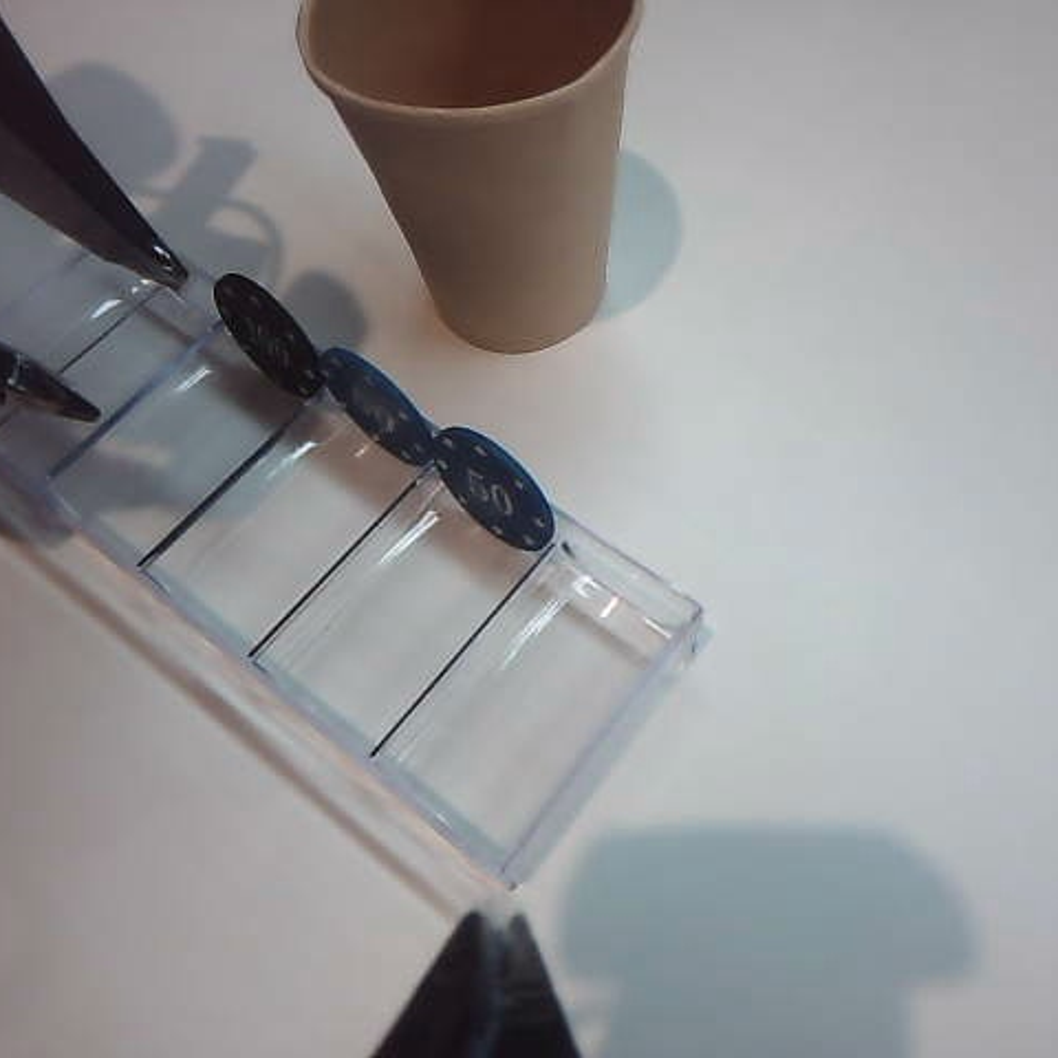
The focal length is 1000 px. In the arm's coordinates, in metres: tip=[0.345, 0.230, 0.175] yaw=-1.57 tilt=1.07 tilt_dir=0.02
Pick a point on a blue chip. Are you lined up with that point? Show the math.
Blue chip: pixel (490, 483)
Where the gripper would land if it went straight down: (574, 1016)
Error right in the picture ≈ -0.022 m
Error up in the picture ≈ 0.113 m
Picture right, in the arm's axes = (cos(yaw), sin(yaw)) = (cos(-1.57), sin(-1.57)) = (0.001, -1.000)
Picture up, in the arm's axes = (-sin(yaw), cos(yaw)) = (1.000, 0.001)
Move = error right × picture right + error up × picture up = -0.022 × (0.001, -1.000) + 0.113 × (1.000, 0.001) = (0.113, 0.022) m
Target = tip + move = (0.345, 0.230) + (0.113, 0.022) = (0.458, 0.252) m
Distance to move = √(0.113² + 0.022²) = 0.115 m
Lined up (within 0.02 m)? 0.115 ≥ 0.02, so no
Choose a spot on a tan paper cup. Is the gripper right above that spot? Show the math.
Tan paper cup: pixel (474, 131)
Where the gripper would land if it went straight down: (574, 1016)
Error right in the picture ≈ -0.020 m
Error up in the picture ≈ 0.159 m
Picture right, in the arm's axes = (cos(yaw), sin(yaw)) = (cos(-1.57), sin(-1.57)) = (0.001, -1.000)
Picture up, in the arm's axes = (-sin(yaw), cos(yaw)) = (1.000, 0.001)
Move = error right × picture right + error up × picture up = -0.020 × (0.001, -1.000) + 0.159 × (1.000, 0.001) = (0.159, 0.020) m
Target = tip + move = (0.345, 0.230) + (0.159, 0.020) = (0.504, 0.250) m
Distance to move = √(0.159² + 0.020²) = 0.160 m
Lined up (within 0.02 m)? 0.160 ≥ 0.02, so no
